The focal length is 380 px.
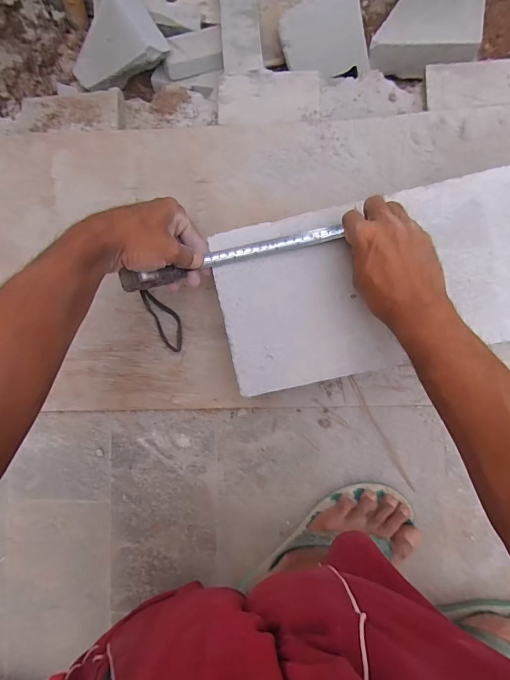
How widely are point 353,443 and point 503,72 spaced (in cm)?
52.7

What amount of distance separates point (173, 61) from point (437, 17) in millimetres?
479

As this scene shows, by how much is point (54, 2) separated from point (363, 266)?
96.9cm

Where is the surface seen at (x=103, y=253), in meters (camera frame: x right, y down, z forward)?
(-0.135, -0.078, 0.337)

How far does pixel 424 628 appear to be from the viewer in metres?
0.15

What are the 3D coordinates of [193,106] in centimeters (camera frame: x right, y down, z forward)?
(-9.2, -34.5, 56.1)

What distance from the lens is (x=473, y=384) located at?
290 millimetres

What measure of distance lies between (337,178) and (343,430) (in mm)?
337

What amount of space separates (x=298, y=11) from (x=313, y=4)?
2.6 cm

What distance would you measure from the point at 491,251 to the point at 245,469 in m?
0.40

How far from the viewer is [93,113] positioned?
1.787ft

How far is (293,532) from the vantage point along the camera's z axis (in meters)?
0.50

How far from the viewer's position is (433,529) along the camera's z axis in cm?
48.9

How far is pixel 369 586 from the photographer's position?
18.9 centimetres

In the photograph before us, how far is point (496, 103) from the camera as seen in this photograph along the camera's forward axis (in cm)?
50.1

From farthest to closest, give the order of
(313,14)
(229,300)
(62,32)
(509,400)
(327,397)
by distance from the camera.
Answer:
(62,32), (313,14), (327,397), (229,300), (509,400)

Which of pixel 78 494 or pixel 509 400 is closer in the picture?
pixel 509 400

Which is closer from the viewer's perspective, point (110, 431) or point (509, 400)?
point (509, 400)

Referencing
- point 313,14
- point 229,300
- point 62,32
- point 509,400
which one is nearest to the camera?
point 509,400

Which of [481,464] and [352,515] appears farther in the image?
[352,515]

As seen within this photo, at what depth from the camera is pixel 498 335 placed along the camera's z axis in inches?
16.60

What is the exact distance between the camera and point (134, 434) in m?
0.53

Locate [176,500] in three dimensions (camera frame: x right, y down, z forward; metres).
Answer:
(-0.108, 0.219, 0.516)
